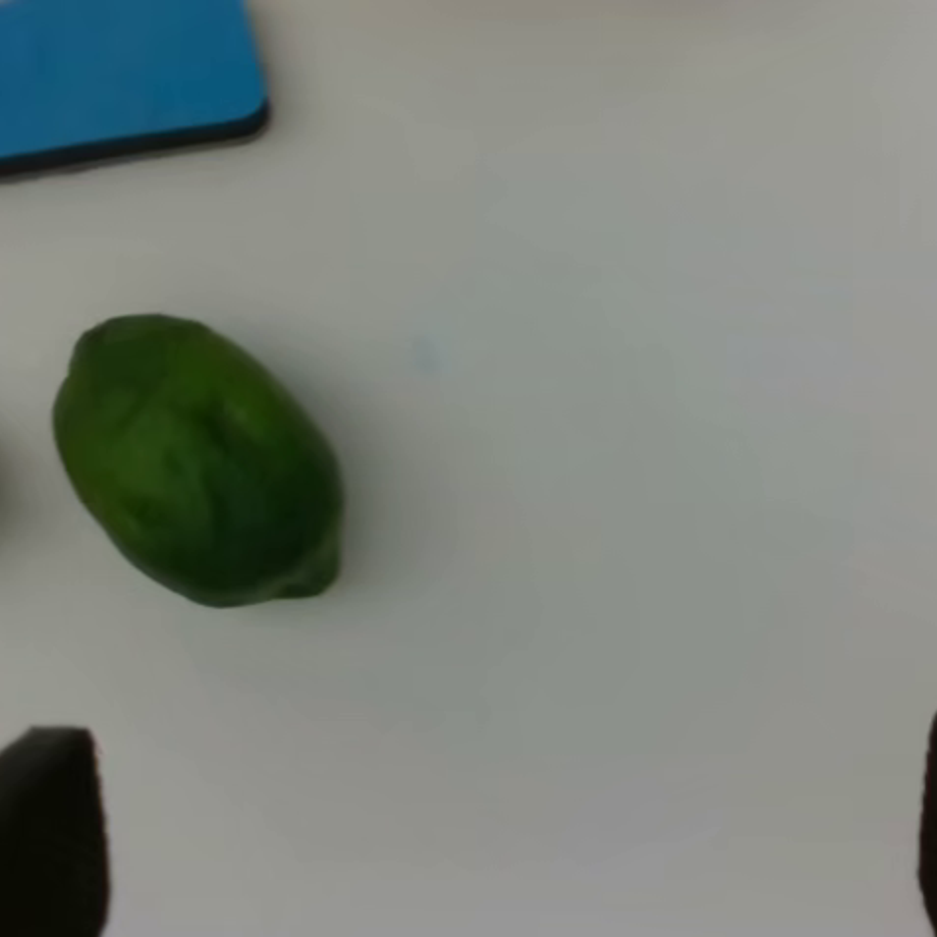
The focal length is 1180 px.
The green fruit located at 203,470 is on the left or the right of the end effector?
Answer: left
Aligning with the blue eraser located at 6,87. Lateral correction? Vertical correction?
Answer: left: 5.4 inches / up: 1.9 inches
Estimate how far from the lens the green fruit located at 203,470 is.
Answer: 11.2 inches
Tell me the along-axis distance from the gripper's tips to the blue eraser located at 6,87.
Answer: 10.1 inches
